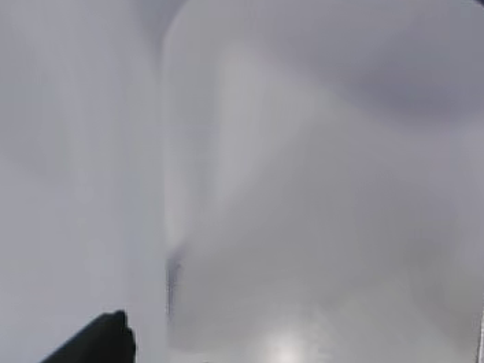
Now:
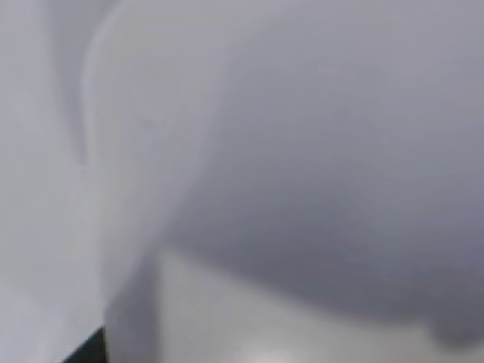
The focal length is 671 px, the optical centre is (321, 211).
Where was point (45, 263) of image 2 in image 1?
[106, 226]
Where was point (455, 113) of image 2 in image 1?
[431, 79]
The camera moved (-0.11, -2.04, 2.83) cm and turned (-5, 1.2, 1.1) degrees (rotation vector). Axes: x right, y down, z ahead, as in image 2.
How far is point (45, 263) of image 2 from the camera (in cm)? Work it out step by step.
Match in image 1: (106, 226)
Lens distortion: small
Without the rotation = (106, 226) rotated by (5, -1.2, -1.1) degrees = (90, 172)
Disparity in y = 172 - 263 = -91 px
Pixels from centre = 172 - 211 = -39 px
Depth = (focal length * move down - pixels from centre * move ahead) / disparity = (671 * (-2.04) - (-39) * 2.83) / (-91) = (-1368.84 - (-110.37)) / (-91) = -1258.47 / (-91) = 13.8 cm
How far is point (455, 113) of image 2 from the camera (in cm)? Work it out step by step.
Match in image 1: (431, 79)
Lens distortion: small
Without the rotation = (431, 79) rotated by (5, -1.2, -1.1) degrees = (416, 15)
Disparity in y = 15 - 113 = -98 px
Pixels from centre = 15 - 211 = -196 px
Depth = (focal length * move down - pixels from centre * move ahead) / disparity = (671 * (-2.04) - (-196) * 2.83) / (-98) = (-1368.84 - (-554.68)) / (-98) = -814.16 / (-98) = 8.3 cm
